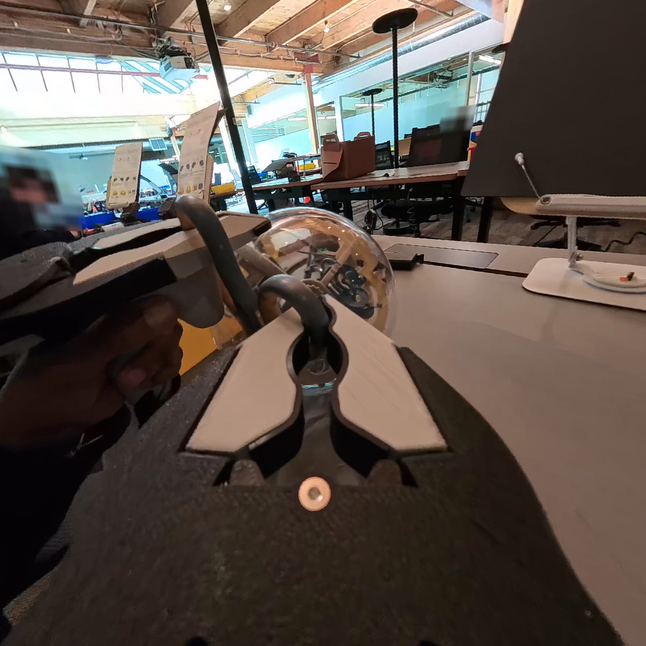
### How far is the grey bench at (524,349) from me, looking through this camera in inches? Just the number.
13.2

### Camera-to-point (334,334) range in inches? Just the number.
4.1

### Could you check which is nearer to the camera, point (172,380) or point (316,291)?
point (316,291)

